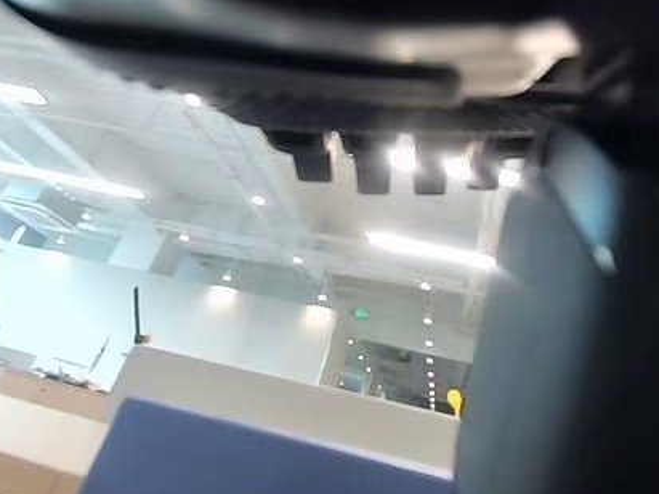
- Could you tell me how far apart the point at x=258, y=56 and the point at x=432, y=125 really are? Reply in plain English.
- Straight line: 24 millimeters.
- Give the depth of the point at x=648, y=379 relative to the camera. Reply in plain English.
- That's 41 millimeters.
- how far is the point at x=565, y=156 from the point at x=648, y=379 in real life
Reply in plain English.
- Somewhere around 25 millimeters.
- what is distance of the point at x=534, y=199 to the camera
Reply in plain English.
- Close to 55 millimeters.
